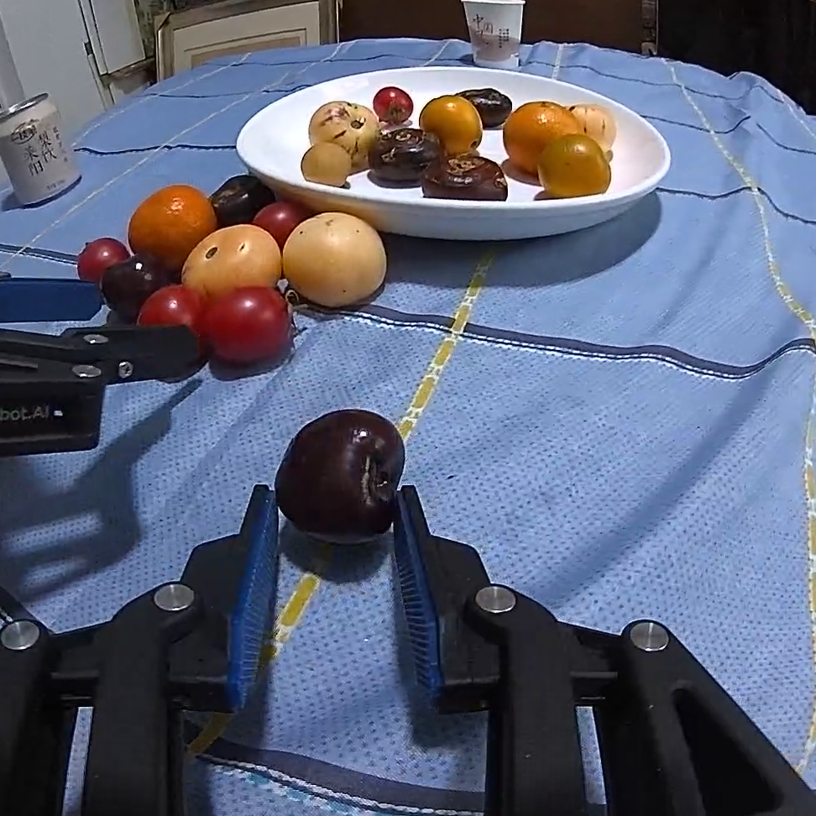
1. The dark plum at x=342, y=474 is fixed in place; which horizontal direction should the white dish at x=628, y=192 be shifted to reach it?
left
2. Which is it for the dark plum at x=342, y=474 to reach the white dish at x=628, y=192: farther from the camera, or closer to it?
farther
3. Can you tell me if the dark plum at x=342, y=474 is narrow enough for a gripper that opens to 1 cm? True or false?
false
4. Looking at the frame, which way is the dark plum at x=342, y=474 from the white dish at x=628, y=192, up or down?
down
